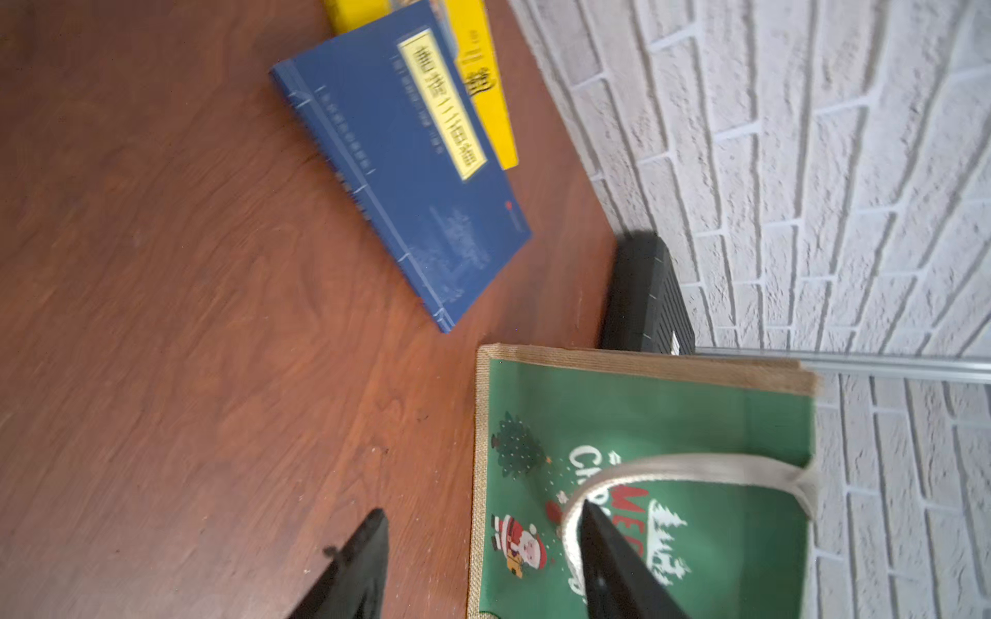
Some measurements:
The yellow book located at (476, 74) lies to the gripper's left.
Aiming the tool tip at the navy book located at (373, 88) without moving forward requires 2.8 inches left and 4.3 inches up.
In the gripper's forward direction, the gap from the tips to the yellow book located at (476, 74) measures 11.4 inches.
In the camera picture, the vertical way to aim at the yellow book located at (476, 74) is up.
Depth-wise, along the approach, the navy book located at (373, 88) lies in front of the fingers by 7.4 inches.
